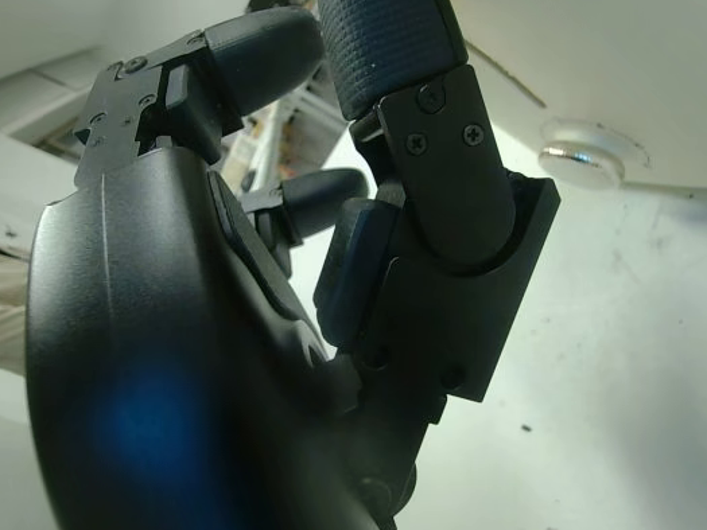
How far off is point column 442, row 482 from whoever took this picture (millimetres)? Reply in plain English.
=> Close to 228 mm.
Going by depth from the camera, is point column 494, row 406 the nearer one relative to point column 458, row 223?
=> no
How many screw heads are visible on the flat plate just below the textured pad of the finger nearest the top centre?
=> Three
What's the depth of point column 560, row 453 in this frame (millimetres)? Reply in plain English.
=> Point column 560, row 453 sits about 184 mm away.
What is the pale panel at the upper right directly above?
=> A white surface with dark specks
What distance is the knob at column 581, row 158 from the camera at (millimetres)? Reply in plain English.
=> The knob at column 581, row 158 sits about 161 mm away.
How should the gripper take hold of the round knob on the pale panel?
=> Close the fingertips gently around its rim and pull or turn it slowly.
